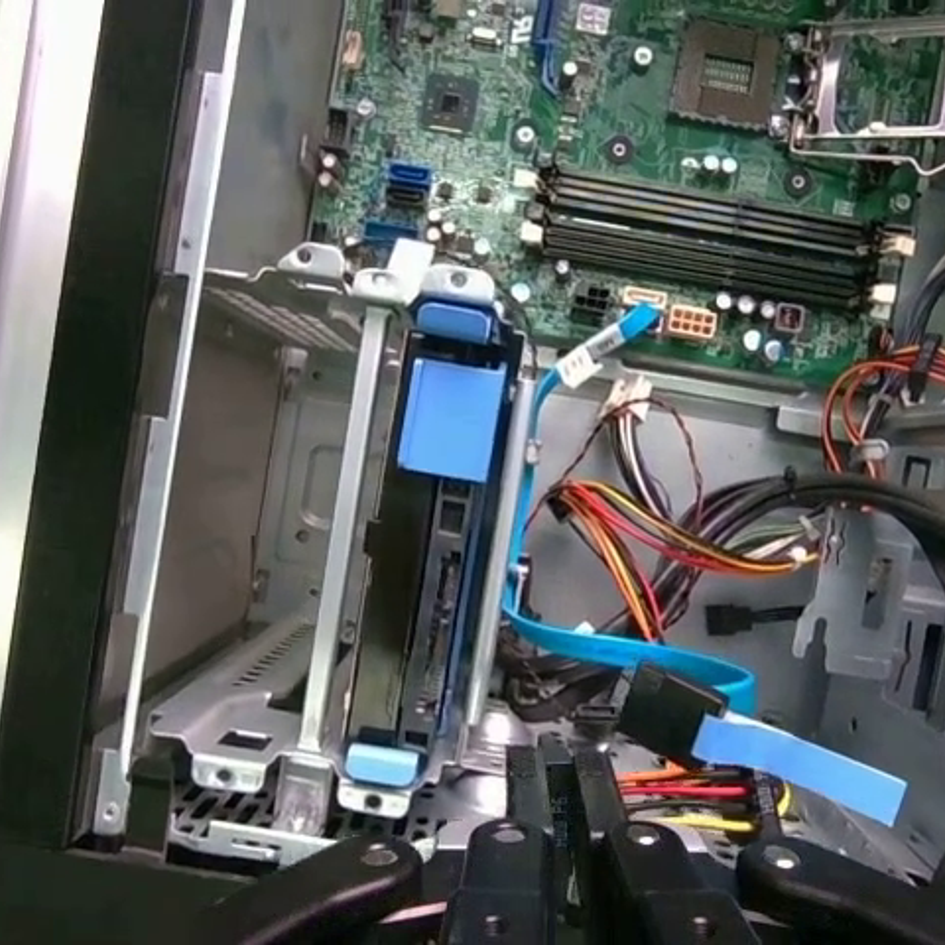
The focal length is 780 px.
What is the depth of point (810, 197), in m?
0.321
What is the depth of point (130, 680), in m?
0.174
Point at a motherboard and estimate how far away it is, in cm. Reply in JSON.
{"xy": [585, 148], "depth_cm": 31.9}
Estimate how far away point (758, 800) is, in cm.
16.7
